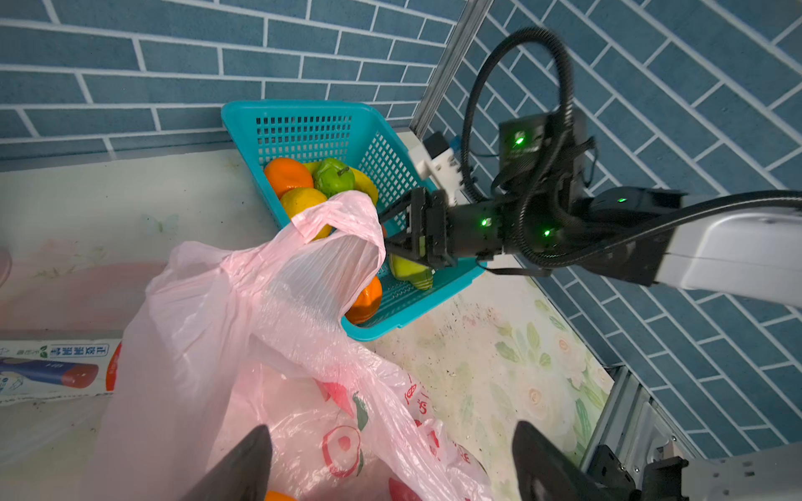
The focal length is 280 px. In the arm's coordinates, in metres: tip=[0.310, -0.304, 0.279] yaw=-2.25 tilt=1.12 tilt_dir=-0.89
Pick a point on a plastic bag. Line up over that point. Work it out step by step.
Plastic bag: pixel (238, 317)
Spot straight below the gripper: (282, 471)
Gap right in the picture ≈ -0.062 m
Gap up in the picture ≈ 0.061 m
Picture right, in the arm's axes = (cos(yaw), sin(yaw)) = (cos(-2.25), sin(-2.25)) = (-0.628, -0.778)
Picture up, in the arm's axes = (-sin(yaw), cos(yaw)) = (0.778, -0.628)
Move = gap right * picture right + gap up * picture up = -0.062 * (-0.628, -0.778) + 0.061 * (0.778, -0.628) = (0.086, 0.010) m
New position = tip + move = (0.310, -0.304) + (0.086, 0.010) = (0.396, -0.294) m
Length of the move = sqrt(0.086^2 + 0.010^2) = 0.087 m
Lined up before moving (within 0.02 m)? 0.087 >= 0.02, so no
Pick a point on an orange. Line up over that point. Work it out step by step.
Orange: pixel (288, 174)
Spot straight below the gripper: (282, 471)
Gap right in the picture ≈ -0.071 m, after correcting for the viewing angle (in raw pixels, the point is right of the landing spot)
Gap up in the picture ≈ 0.344 m
Picture right, in the arm's axes = (cos(yaw), sin(yaw)) = (cos(-2.25), sin(-2.25)) = (-0.628, -0.778)
Picture up, in the arm's axes = (-sin(yaw), cos(yaw)) = (0.778, -0.628)
Move = gap right * picture right + gap up * picture up = -0.071 * (-0.628, -0.778) + 0.344 * (0.778, -0.628) = (0.312, -0.161) m
New position = tip + move = (0.310, -0.304) + (0.312, -0.161) = (0.622, -0.465) m
Length of the move = sqrt(0.312^2 + (-0.161)^2) = 0.351 m
Lined up before moving (within 0.02 m)? 0.351 >= 0.02, so no
